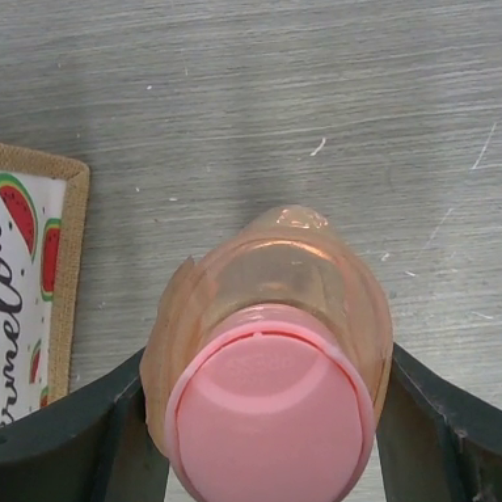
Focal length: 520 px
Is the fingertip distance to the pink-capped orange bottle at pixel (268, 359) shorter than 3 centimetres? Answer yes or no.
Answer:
no
